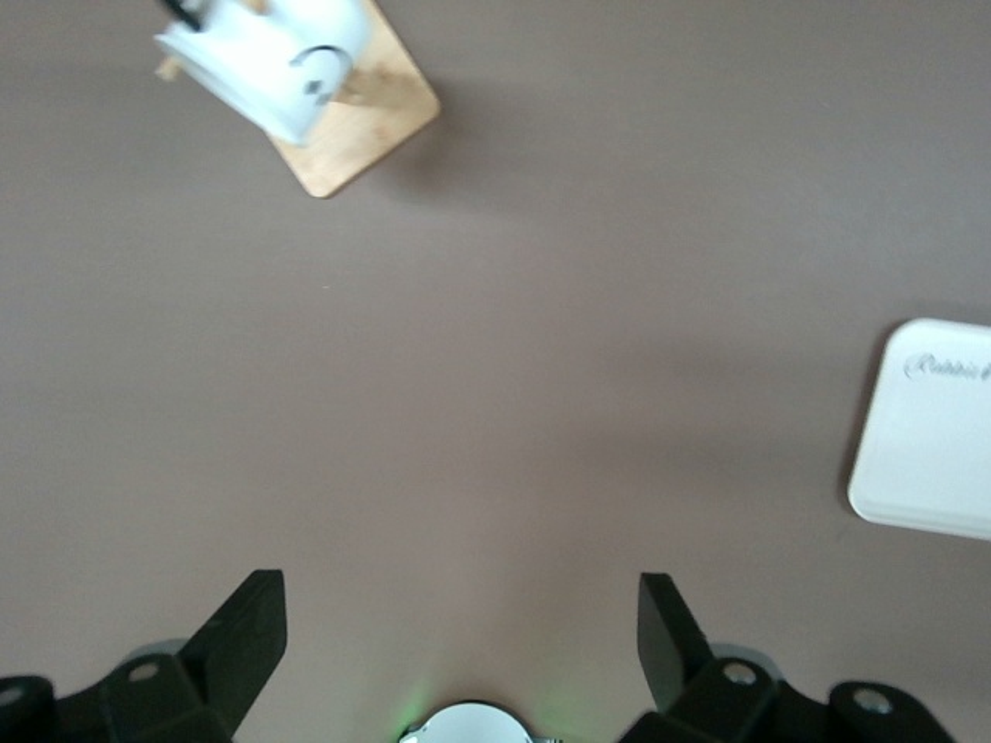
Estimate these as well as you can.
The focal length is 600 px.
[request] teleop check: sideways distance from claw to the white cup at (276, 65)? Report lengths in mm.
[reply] 115 mm left
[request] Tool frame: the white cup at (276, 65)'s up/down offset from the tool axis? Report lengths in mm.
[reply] 221 mm up
